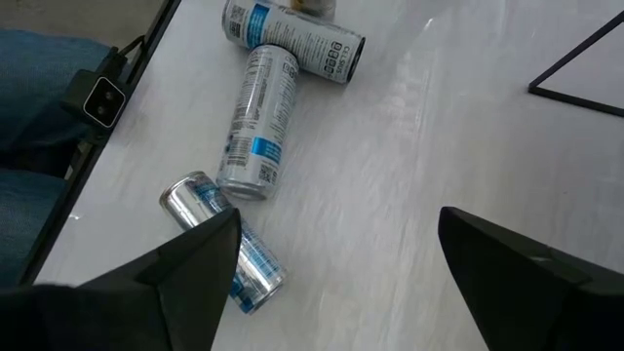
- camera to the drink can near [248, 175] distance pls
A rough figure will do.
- 29 centimeters
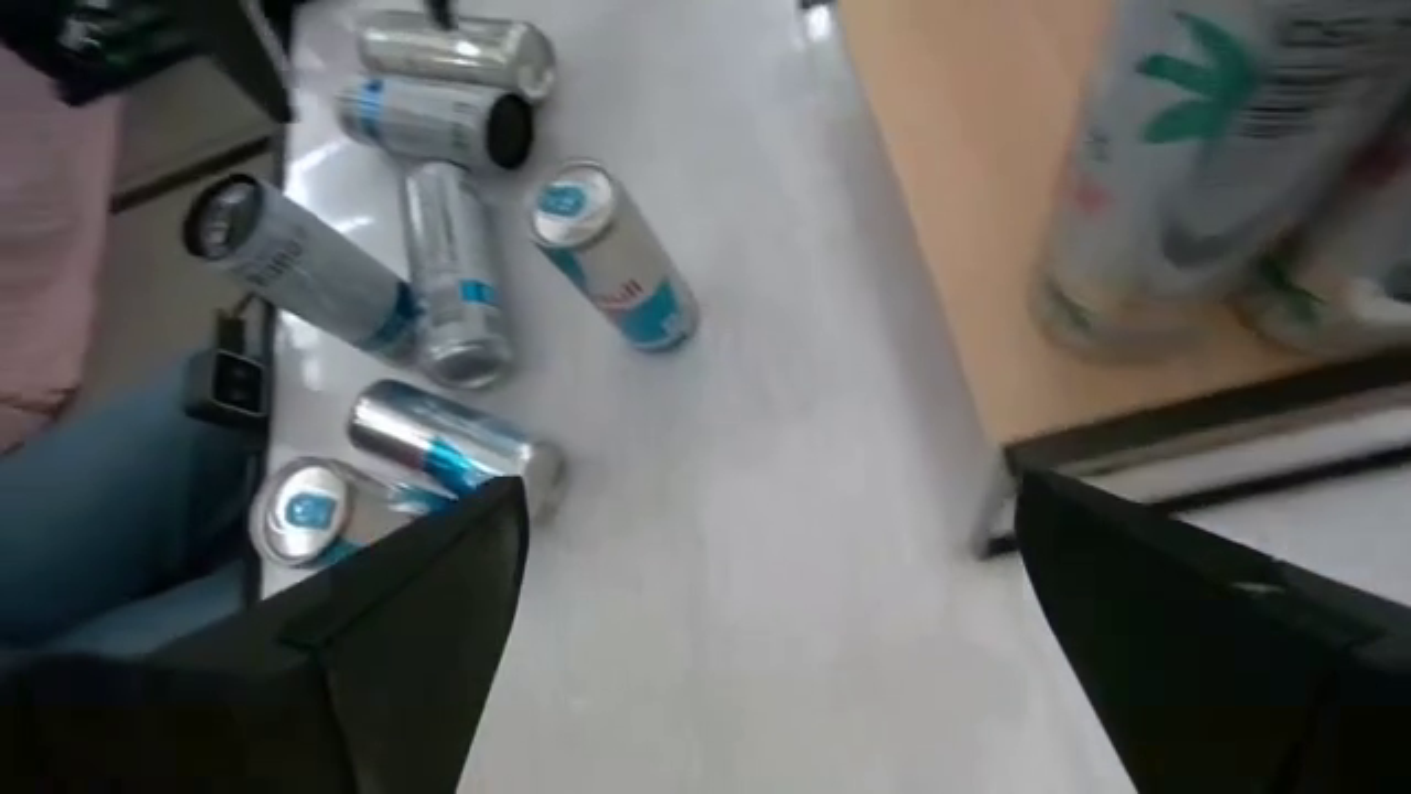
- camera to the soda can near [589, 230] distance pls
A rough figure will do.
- 34 centimeters
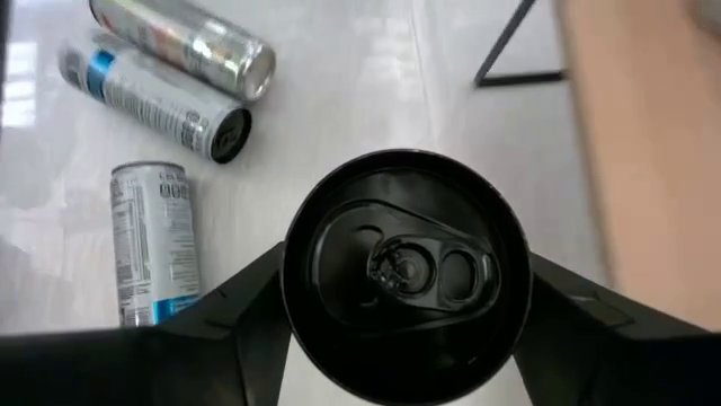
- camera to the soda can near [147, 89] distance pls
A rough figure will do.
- 29 centimeters
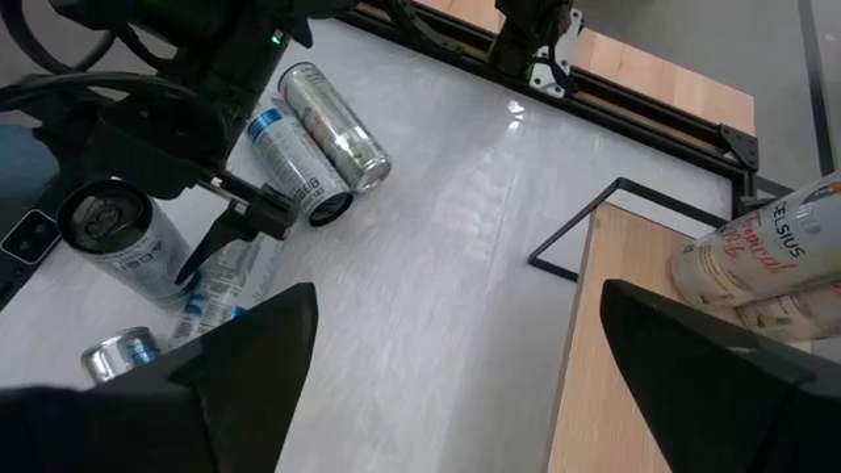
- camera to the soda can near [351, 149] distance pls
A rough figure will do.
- 45 centimeters
